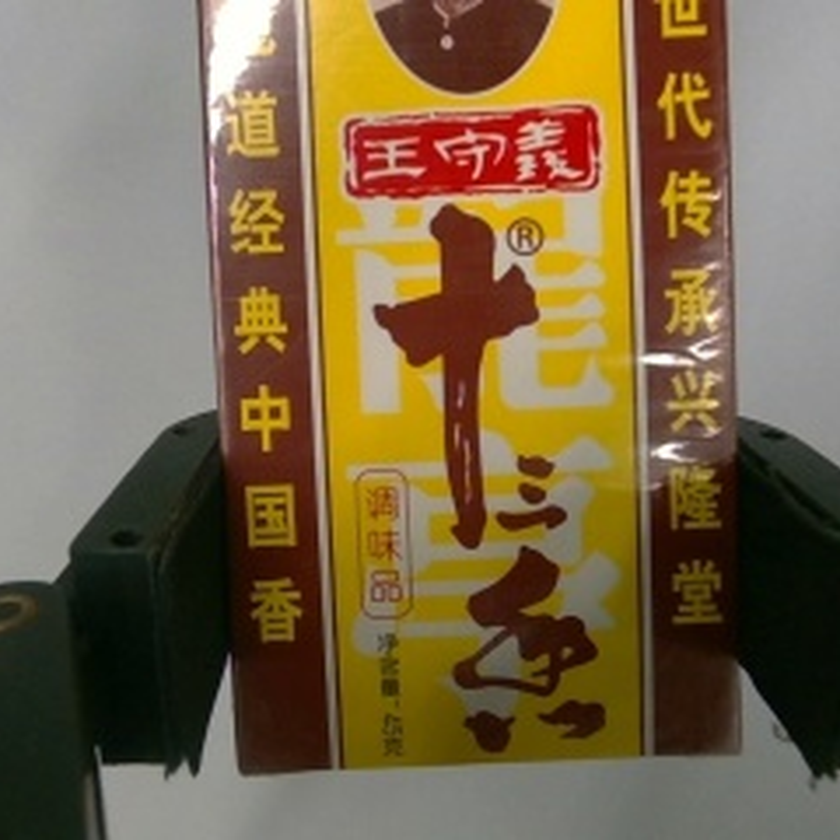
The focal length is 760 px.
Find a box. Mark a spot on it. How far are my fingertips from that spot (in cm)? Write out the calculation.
Where the fingertips would meet: pixel (459, 463), depth ~ 11.2 cm
Box: pixel (467, 148), depth ~ 7.4 cm
Forward = object depth - fingertip depth = 7.4 - 11.2 = -3.8 cm
Right of the fingertips ~ -0.3 cm
Down from the fingertips ~ -3.3 cm
Straight-line distance = sqrt(forward**2 + right**2 + down**2) = sqrt((-3.8)**2 + (-0.3)**2 + (-3.3)**2) = 5.0 cm
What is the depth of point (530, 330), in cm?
7.5
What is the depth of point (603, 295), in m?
0.07
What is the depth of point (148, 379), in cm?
16.5
